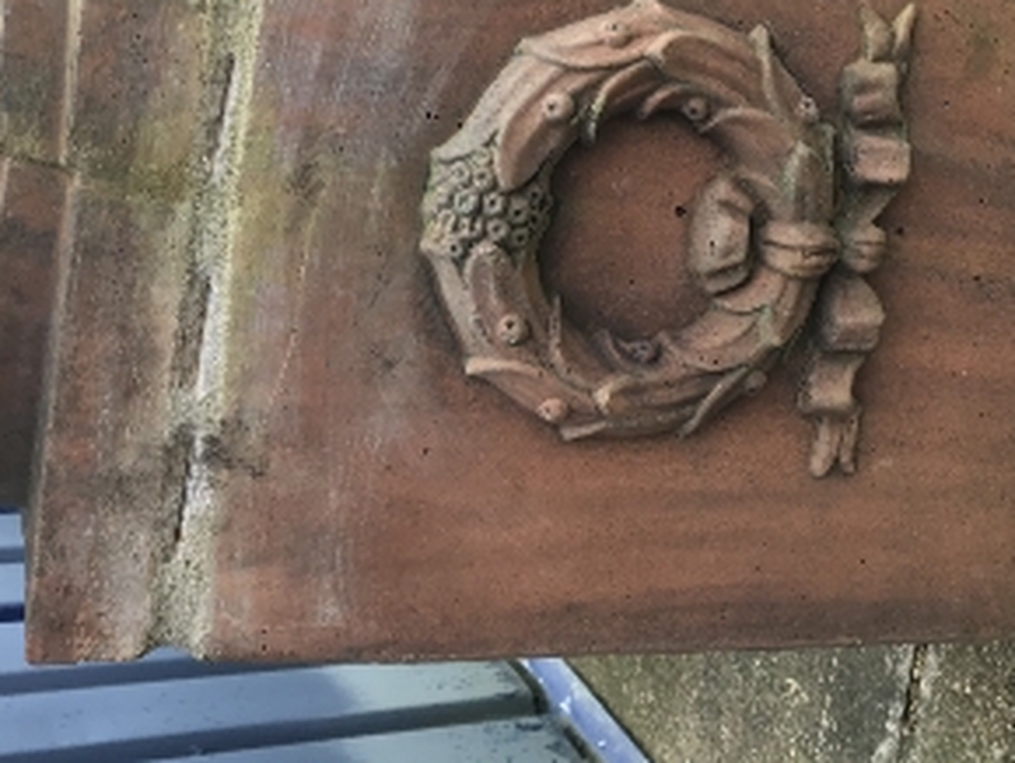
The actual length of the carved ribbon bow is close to 18.3 centimeters.
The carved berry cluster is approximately 4.5 centimeters in width.
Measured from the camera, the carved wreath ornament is 92.1 centimeters away.
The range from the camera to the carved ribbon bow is 94.4 centimeters.
